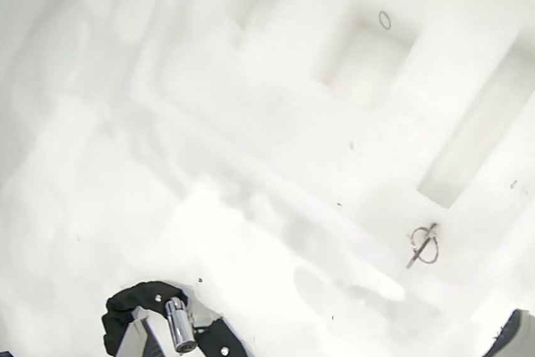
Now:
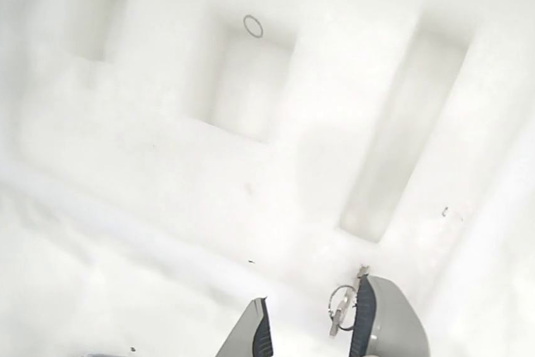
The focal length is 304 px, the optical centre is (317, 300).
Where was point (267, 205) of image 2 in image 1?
[363, 162]
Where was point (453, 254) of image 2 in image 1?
[506, 235]
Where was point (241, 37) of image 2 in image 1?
[367, 29]
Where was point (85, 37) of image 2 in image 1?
[240, 5]
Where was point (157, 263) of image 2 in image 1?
[244, 205]
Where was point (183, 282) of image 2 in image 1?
[263, 225]
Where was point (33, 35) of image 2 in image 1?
out of view
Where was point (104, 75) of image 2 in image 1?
[250, 38]
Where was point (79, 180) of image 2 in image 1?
[206, 118]
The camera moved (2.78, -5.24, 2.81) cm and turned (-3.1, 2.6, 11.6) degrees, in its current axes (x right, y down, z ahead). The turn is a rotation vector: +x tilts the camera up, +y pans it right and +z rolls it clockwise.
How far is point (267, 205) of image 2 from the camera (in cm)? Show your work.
Match in image 1: (363, 162)
Lens distortion: small
With the camera's turn undone = (363, 162) rotated by (3.1, -2.6, -11.6) degrees = (319, 137)
Shift in y = 137 - 205 = -68 px
Pixels from centre = 137 - 300 = -163 px
Depth = (focal length × move down - pixels from centre × move ahead) / shift = (304 × (-5.24) - (-163) × 2.81) / (-68) = (-1592.96 - (-458.03)) / (-68) = -1134.93 / (-68) = 16.7 cm
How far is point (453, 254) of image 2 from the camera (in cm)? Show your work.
Match in image 1: (506, 235)
Lens distortion: too large to triangulate
Depth ≈ 17.6 cm
